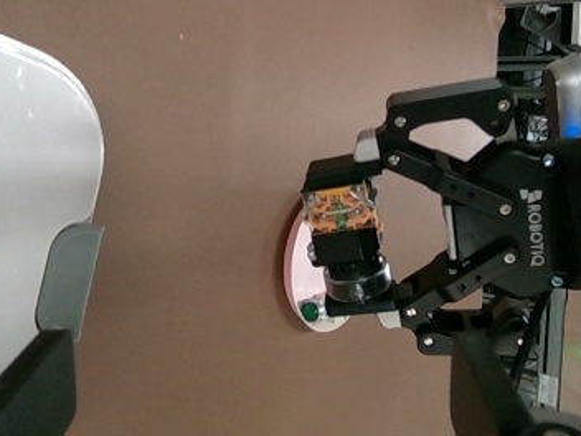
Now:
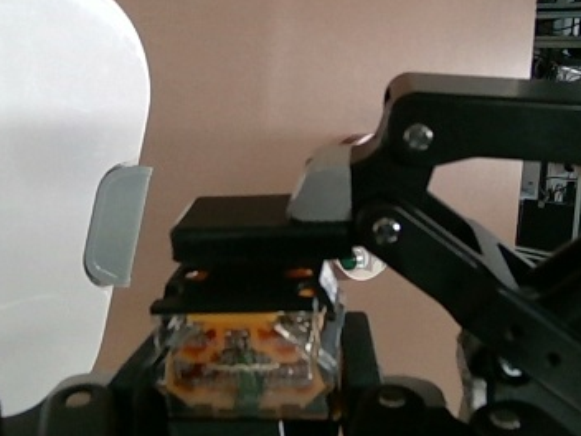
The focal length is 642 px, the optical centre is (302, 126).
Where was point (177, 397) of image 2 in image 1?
moved
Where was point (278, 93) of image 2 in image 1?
[239, 149]
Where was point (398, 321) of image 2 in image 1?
[365, 373]
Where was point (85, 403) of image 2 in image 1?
on the gripper
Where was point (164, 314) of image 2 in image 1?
moved
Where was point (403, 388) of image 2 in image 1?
on the gripper
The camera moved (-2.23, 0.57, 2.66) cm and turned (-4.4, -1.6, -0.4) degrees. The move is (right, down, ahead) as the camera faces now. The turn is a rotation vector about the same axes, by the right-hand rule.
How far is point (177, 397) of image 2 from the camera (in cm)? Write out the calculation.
Match in image 1: it moved, so can't triangulate
Depth ~ 12.4 cm
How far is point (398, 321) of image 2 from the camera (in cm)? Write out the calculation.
Match in image 1: (365, 373)
Lens distortion: small
With the camera's turn undone = (365, 373) rotated by (4.4, 1.6, 0.4) degrees = (380, 319)
Parallax in x = 380 - 398 = -18 px
Pixels from centre = 380 - 302 = 78 px
Depth = (focal length * move right - pixels from centre * move ahead) / parallax = (642 * (-2.23) - 78 * 2.66) / (-18) = (-1431.66 - 207.48) / (-18) = -1639.14 / (-18) = 91.1 cm
